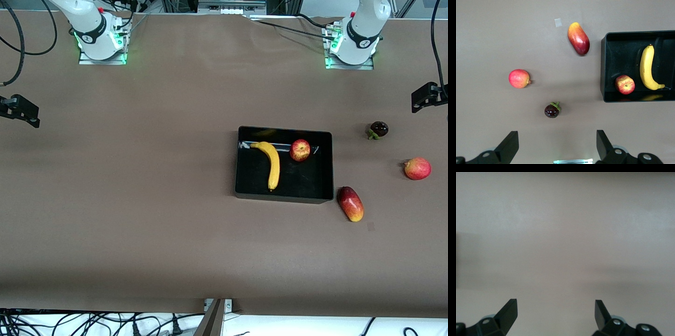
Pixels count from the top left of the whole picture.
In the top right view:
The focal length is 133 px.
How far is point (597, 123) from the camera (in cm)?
60.8
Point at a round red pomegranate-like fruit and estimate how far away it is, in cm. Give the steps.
Position in the image: (519, 78)
Edges: (509, 82), (529, 75)
Apparent size = sqrt((529 - 509)^2 + (82 - 75)^2) = 21 px
Real size ≈ 7.8 cm
Depth = focal length * real size / apparent size = 133 * 7.8 / 21 = 49.4 cm
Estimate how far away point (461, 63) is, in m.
0.557
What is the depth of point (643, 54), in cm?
51.1
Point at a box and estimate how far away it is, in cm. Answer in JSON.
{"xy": [610, 65], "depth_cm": 54.6}
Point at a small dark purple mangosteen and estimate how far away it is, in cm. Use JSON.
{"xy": [552, 110], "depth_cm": 53.7}
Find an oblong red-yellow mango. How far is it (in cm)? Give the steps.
Position in the image: (578, 38)
Edges: (570, 25), (587, 52)
Apparent size = sqrt((587 - 570)^2 + (52 - 25)^2) = 32 px
Real size ≈ 11.6 cm
Depth = focal length * real size / apparent size = 133 * 11.6 / 32 = 48.2 cm
